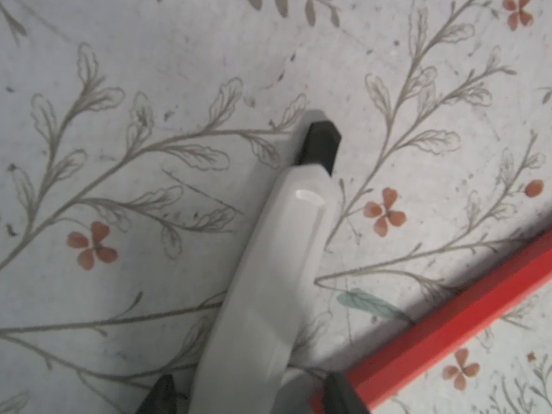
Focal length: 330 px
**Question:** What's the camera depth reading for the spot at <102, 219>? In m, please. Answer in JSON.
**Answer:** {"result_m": 0.086}

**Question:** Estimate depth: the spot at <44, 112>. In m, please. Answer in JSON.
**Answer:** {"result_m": 0.079}

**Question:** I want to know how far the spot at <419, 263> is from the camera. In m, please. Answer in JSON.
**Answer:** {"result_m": 0.114}

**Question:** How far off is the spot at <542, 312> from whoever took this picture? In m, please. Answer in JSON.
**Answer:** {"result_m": 0.131}

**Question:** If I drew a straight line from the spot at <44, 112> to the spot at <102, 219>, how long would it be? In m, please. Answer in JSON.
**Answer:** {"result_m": 0.029}

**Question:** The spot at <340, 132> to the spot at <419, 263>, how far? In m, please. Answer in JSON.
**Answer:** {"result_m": 0.049}

